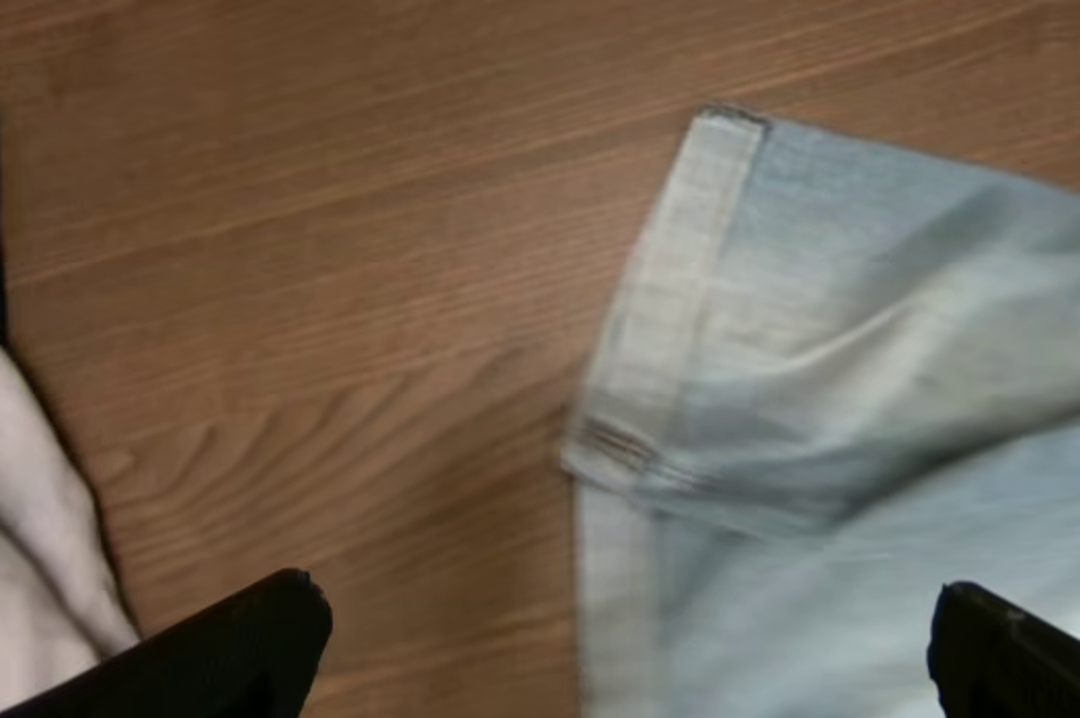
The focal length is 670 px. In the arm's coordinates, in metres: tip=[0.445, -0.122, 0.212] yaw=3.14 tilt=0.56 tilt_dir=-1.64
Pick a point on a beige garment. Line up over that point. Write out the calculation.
Beige garment: pixel (48, 622)
Where the gripper would land: (605, 492)
Error right in the image ≈ -0.225 m
Error up in the image ≈ -0.051 m
Image right, in the arm's axes = (cos(yaw), sin(yaw)) = (cos(3.14), sin(3.14)) = (-1.000, 0.002)
Image up, in the arm's axes = (-sin(yaw), cos(yaw)) = (-0.002, -1.000)
Move = error right × image right + error up × image up = -0.225 × (-1.000, 0.002) + (-0.051) × (-0.002, -1.000) = (0.225, 0.051) m
Goal = tip + move = (0.445, -0.122) + (0.225, 0.051) = (0.670, -0.071) m
Length of the move = √(0.225² + 0.051²) = 0.231 m
Already lined up (within 0.02 m)? 0.231 ≥ 0.02, so no
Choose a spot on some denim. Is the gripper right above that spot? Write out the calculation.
Denim: pixel (906, 403)
Where the gripper would land: (605, 492)
Error right in the image ≈ 0.145 m
Error up in the image ≈ 0.043 m
Image right, in the arm's axes = (cos(yaw), sin(yaw)) = (cos(3.14), sin(3.14)) = (-1.000, 0.002)
Image up, in the arm's axes = (-sin(yaw), cos(yaw)) = (-0.002, -1.000)
Move = error right × image right + error up × image up = 0.145 × (-1.000, 0.002) + 0.043 × (-0.002, -1.000) = (-0.145, -0.043) m
Goal = tip + move = (0.445, -0.122) + (-0.145, -0.043) = (0.300, -0.165) m
Length of the move = √((-0.145)² + (-0.043)²) = 0.151 m
Lined up (within 0.02 m)? 0.151 ≥ 0.02, so no
